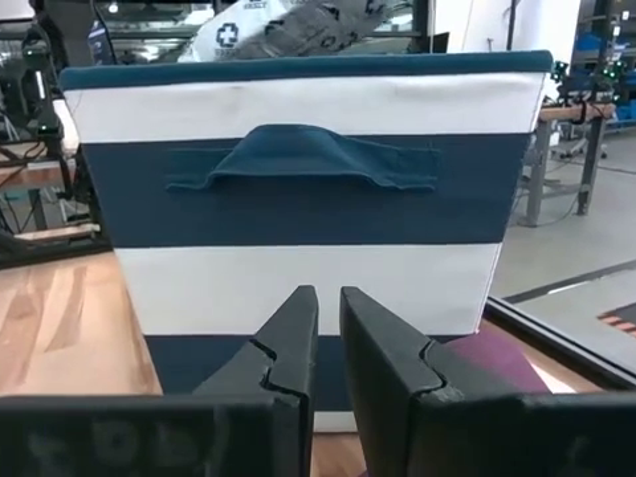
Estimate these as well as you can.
Question: So how far is the spot at pixel x=280, y=195 from the spot at pixel x=175, y=284? Use millimeters. No need to be exact. Reply in plain English.
Answer: From the spot at pixel x=280, y=195 to the spot at pixel x=175, y=284 it is 91 mm.

Question: What's the camera depth reading for the spot at pixel x=371, y=100? Use millimeters. No need to be exact. Reply in plain English.
Answer: The distance between the camera and the spot at pixel x=371, y=100 comes out to 228 mm.

Question: I'm trying to figure out if the spot at pixel x=175, y=93 or the spot at pixel x=175, y=284 is closer to the camera. Which? Reply in plain English.
Answer: From the camera's viewpoint, the closer of the spot at pixel x=175, y=93 and the spot at pixel x=175, y=284 is the spot at pixel x=175, y=93.

Question: Distance between the spot at pixel x=175, y=93 and the spot at pixel x=293, y=65 please
Use millimeters. No need to be exact. Reply in plain English.
Answer: The estimated distance from the spot at pixel x=293, y=65 to the spot at pixel x=175, y=93 is 63 mm.

Question: The spot at pixel x=293, y=65 is how far from the camera? Use millimeters. No need to be exact. Reply in plain English.
Answer: The z-distance from the camera to the spot at pixel x=293, y=65 is 221 mm.

Question: What is the direct line distance between the spot at pixel x=371, y=100 and the spot at pixel x=419, y=137? Use millimeters. No need to be exact. Reply in plain English.
Answer: Going straight from the spot at pixel x=371, y=100 to the spot at pixel x=419, y=137 covers 33 mm.

